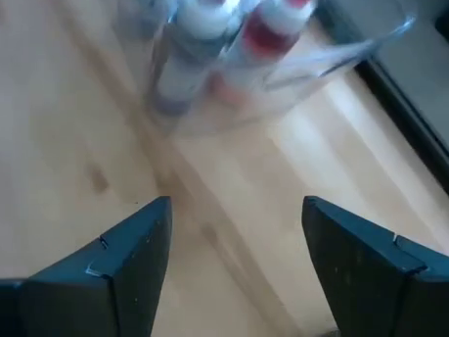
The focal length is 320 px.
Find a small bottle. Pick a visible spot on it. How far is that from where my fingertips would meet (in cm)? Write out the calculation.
Where the fingertips would meet: at (246, 214), depth ~ 10.9 cm
Small bottle: at (195, 38), depth ~ 17.0 cm
Forward = object depth - fingertip depth = 17.0 - 10.9 = 6.1 cm
Right of the fingertips ~ -2.1 cm
Down from the fingertips ~ -8.3 cm
Distance = sqrt(forward**2 + right**2 + down**2) = sqrt(6.1**2 + (-2.1)**2 + (-8.3)**2) = 10.5 cm
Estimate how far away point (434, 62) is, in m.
1.82
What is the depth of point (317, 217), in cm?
9.3
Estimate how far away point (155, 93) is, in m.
0.24
